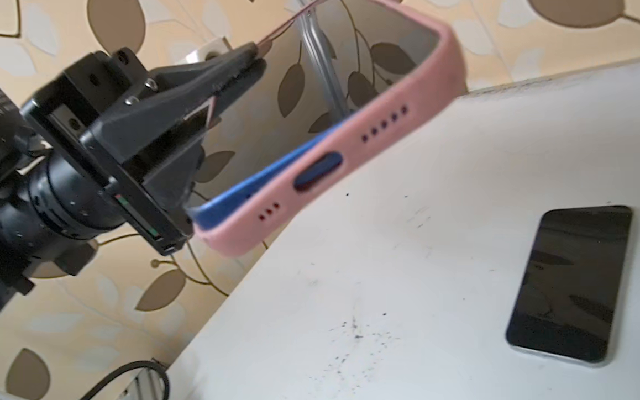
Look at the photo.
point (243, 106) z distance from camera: 6.7 in
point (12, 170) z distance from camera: 8.2 in
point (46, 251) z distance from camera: 8.7 in
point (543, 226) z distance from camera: 15.7 in
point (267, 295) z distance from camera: 24.6 in
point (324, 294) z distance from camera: 21.1 in
